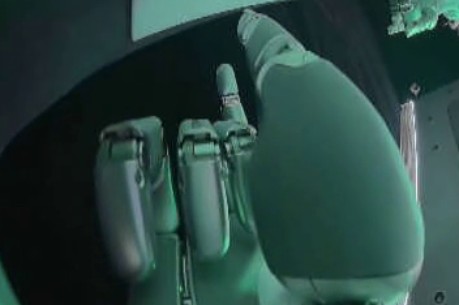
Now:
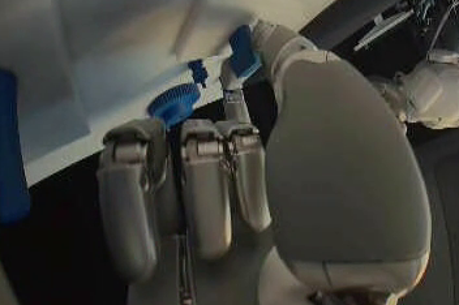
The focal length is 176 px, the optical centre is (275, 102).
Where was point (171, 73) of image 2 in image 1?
out of view
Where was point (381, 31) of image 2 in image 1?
out of view
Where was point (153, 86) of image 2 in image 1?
out of view
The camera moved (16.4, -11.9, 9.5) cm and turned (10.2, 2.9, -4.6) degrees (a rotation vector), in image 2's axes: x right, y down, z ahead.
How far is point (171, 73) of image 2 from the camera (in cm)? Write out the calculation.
Same point in image 1: out of view, so can't triangulate
Estimated depth ≈ 13.2 cm
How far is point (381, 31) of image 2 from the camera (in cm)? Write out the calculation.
Same point in image 1: out of view, so can't triangulate
Estimated depth ≈ 121.7 cm
